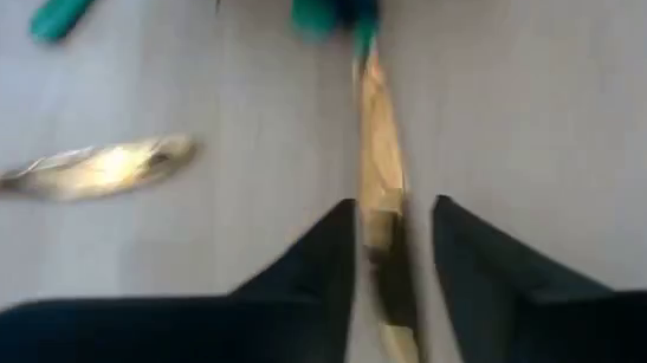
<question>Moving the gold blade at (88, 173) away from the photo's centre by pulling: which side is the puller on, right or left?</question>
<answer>Left.</answer>
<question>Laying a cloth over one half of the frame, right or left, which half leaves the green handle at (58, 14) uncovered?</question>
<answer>Right.</answer>
